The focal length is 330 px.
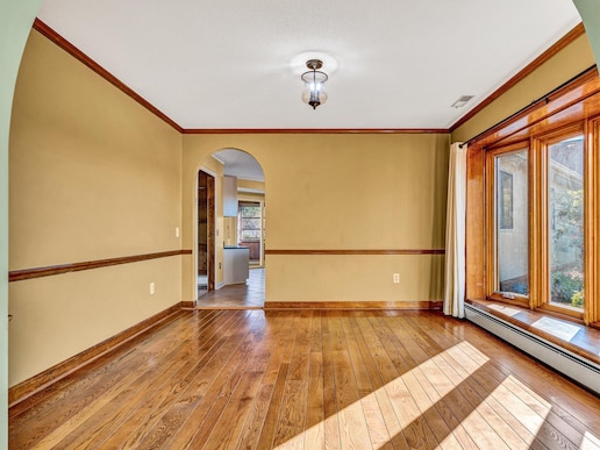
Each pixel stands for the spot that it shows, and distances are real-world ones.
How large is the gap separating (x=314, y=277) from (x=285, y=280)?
0.38 m

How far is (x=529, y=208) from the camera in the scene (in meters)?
3.17

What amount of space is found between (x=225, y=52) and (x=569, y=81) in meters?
2.37

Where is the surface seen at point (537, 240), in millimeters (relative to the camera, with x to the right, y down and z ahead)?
(2270, 146, 3060)

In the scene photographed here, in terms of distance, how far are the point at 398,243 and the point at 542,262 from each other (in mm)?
1630

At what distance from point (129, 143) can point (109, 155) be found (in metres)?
0.34

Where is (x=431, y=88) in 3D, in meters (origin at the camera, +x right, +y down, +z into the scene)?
(1.23, -1.26, 3.06)

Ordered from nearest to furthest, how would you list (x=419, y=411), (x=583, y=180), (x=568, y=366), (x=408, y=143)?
(x=419, y=411) → (x=568, y=366) → (x=583, y=180) → (x=408, y=143)

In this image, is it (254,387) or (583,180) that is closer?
(254,387)

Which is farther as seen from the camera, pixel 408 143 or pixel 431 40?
pixel 408 143

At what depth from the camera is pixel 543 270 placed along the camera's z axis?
3.02 metres

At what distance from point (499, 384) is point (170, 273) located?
3.57 m

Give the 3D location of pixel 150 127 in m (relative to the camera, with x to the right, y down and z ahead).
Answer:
(-1.59, -1.04, 3.69)

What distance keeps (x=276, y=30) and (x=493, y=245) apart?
3163 mm

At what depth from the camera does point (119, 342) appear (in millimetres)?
3044

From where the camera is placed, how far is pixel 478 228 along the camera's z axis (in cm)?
382

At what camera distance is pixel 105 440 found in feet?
5.54

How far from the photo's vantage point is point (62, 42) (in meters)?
2.39

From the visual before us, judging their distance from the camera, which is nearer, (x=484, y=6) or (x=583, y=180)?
(x=484, y=6)

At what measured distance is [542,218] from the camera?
3044 millimetres

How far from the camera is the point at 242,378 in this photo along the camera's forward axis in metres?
2.33

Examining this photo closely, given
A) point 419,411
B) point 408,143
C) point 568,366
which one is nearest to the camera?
point 419,411

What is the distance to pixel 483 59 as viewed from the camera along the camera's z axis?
252 centimetres
